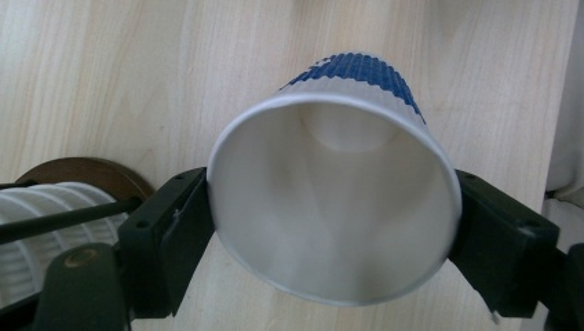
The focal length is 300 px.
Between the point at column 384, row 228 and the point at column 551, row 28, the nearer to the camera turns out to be the point at column 384, row 228.
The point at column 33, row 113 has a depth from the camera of 7 inches.
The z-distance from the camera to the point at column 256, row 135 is 4 inches.
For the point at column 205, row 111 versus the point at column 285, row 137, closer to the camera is the point at column 285, row 137.
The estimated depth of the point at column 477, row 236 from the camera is 3 inches.
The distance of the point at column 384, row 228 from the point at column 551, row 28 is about 7 inches.
